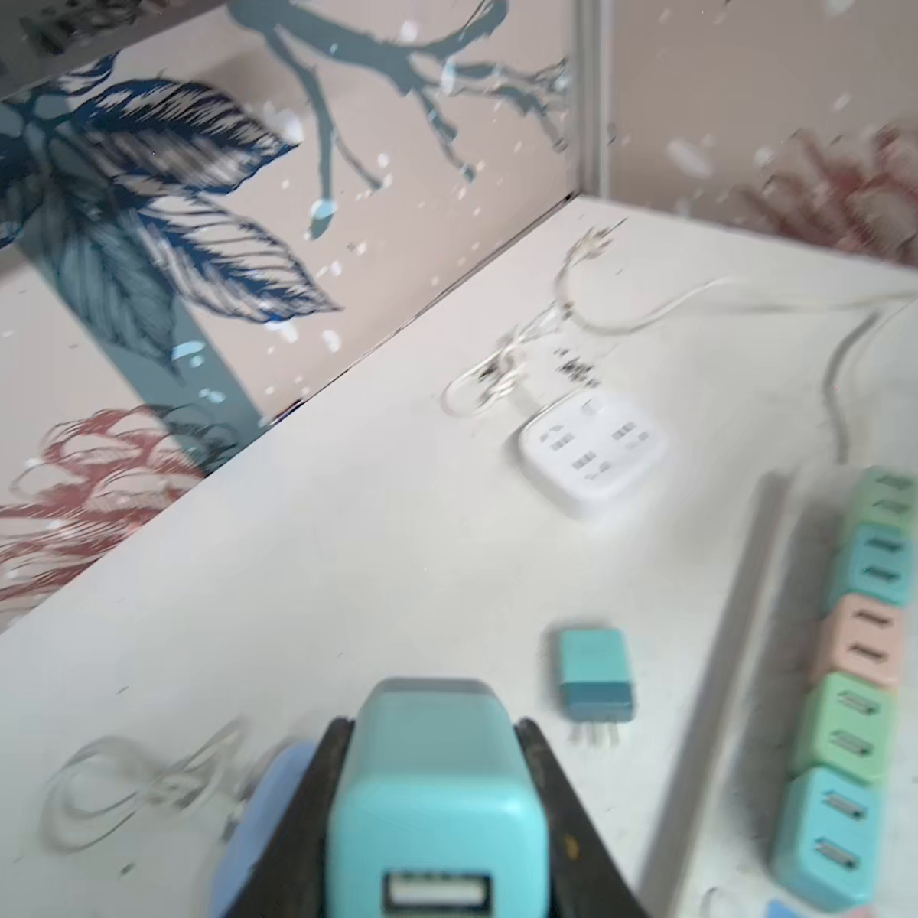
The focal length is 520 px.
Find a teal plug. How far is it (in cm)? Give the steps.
Location: (437, 824)
Endpoints: (334, 798), (539, 798)
Apparent size = 539 - 334 = 205 px
True size: about 2.5 cm
Depth = focal length * true size / apparent size = 520 * 2.5 / 205 = 6.3 cm
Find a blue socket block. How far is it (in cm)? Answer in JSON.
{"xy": [825, 852], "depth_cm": 20.3}
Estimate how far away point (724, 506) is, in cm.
38.8
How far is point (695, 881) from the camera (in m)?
0.24
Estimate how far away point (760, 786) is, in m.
0.26
